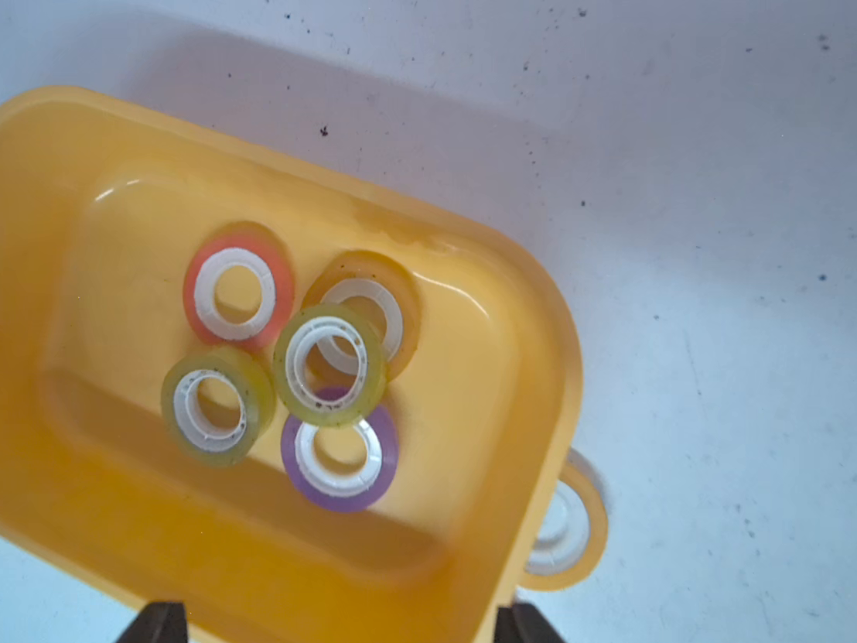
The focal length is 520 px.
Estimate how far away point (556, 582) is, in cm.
22.0
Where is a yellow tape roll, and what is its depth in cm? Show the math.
Location: (216, 443)
Edge pixels: (181, 447), (251, 356)
Size in the image = sqrt((251 - 181)**2 + (447 - 356)**2) = 115 px
Real size ~ 4.9 cm
Distance = focal length * real size / size in the image = 520 * 4.9 / 115 = 22.2 cm
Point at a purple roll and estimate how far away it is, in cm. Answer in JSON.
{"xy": [340, 491], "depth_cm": 23.5}
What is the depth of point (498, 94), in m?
0.222
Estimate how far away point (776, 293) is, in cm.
20.7
